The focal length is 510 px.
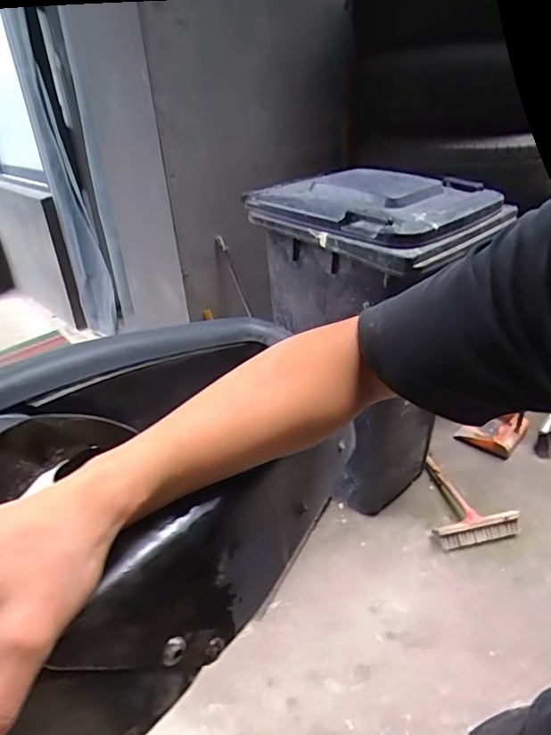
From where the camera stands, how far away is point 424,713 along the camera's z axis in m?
1.217

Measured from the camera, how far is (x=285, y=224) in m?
1.308

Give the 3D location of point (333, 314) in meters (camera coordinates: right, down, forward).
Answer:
(0.151, -0.137, 1.305)

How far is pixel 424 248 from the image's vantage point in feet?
3.676

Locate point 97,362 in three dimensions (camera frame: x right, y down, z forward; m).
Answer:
(-0.148, -0.004, 0.421)

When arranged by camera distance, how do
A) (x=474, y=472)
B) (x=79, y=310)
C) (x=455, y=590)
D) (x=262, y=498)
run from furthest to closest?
(x=79, y=310) → (x=474, y=472) → (x=455, y=590) → (x=262, y=498)

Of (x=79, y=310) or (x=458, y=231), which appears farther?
(x=79, y=310)

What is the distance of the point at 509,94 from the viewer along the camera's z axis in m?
1.551

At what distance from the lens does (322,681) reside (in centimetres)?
128.4

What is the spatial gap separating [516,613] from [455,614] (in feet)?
0.525

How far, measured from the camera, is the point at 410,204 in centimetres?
122.2

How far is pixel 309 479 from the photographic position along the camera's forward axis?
433 mm

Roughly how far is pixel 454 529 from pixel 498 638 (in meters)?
0.327

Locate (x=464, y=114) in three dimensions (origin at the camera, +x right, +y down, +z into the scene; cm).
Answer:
(57.8, -77.5, 155.0)

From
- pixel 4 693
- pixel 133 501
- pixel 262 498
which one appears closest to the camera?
pixel 4 693

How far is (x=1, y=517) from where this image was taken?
23.9cm

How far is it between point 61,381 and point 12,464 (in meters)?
0.121

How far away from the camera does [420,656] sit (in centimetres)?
132.7

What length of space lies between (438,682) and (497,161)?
148.6 cm

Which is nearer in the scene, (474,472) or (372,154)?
(372,154)

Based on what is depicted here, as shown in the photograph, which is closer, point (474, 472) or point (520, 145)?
point (520, 145)

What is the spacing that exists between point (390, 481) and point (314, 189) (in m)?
0.970

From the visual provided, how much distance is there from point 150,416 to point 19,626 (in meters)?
0.255
